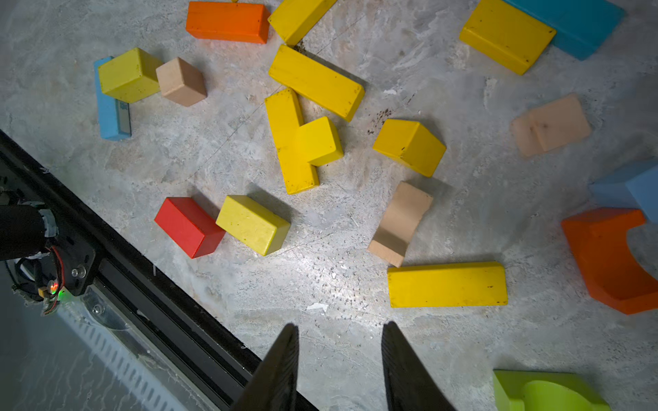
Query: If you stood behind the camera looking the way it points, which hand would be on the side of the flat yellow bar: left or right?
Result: right
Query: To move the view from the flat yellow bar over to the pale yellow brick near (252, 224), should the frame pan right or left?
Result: left
